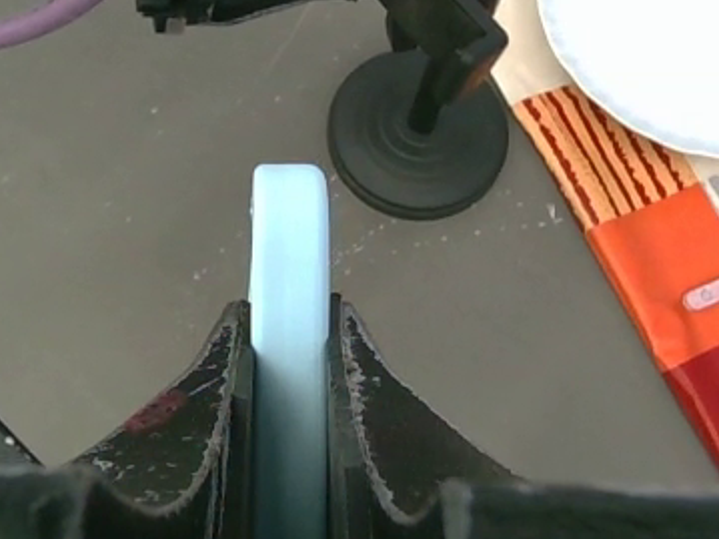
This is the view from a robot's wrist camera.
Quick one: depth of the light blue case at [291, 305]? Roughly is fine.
about 12 centimeters
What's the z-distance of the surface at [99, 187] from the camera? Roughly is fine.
about 47 centimeters
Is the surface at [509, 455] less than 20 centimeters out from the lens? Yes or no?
no
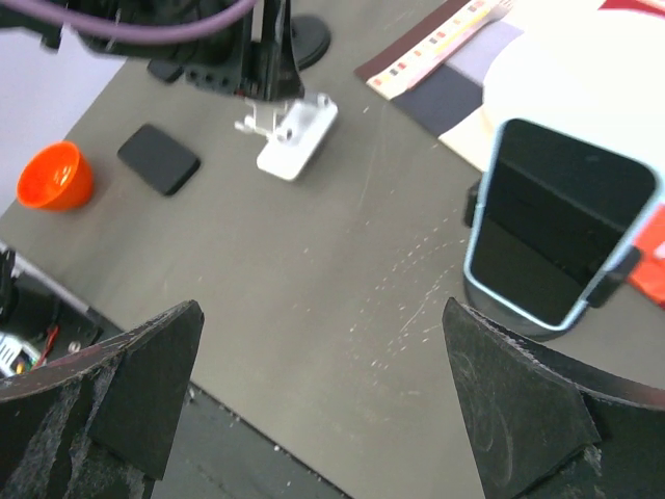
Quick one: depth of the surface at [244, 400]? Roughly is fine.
about 43 centimeters
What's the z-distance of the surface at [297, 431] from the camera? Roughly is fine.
about 40 centimeters
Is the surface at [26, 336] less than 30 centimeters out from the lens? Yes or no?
no
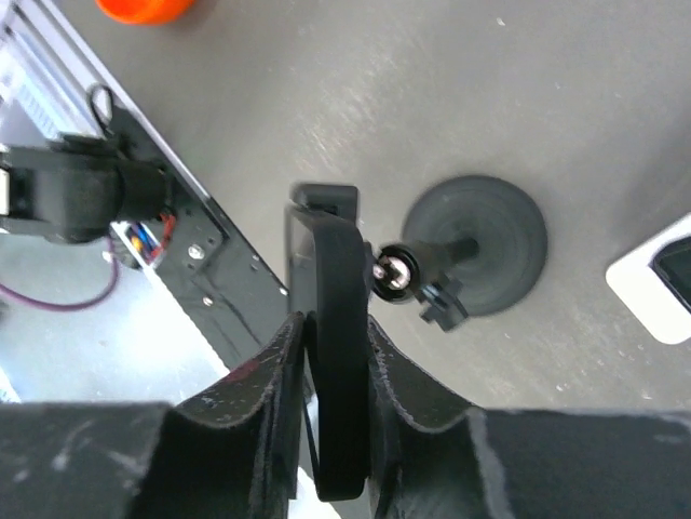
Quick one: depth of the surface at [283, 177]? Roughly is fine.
about 40 centimeters
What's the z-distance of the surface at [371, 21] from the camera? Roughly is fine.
about 35 centimeters
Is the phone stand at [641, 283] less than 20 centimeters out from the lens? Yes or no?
no
